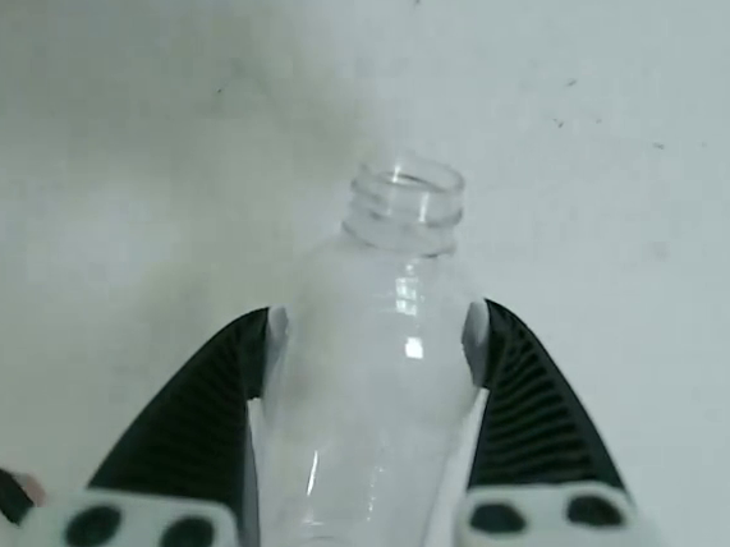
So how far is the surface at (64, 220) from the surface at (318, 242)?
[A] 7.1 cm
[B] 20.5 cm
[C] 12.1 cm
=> [A] 7.1 cm
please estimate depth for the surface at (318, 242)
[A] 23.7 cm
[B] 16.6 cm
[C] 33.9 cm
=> [B] 16.6 cm
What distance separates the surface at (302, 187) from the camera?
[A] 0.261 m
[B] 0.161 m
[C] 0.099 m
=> [B] 0.161 m
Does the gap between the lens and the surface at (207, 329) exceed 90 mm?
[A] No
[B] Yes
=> [B] Yes
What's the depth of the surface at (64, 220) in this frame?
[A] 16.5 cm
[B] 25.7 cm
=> [A] 16.5 cm
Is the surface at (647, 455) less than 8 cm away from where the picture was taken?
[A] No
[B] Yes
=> [A] No
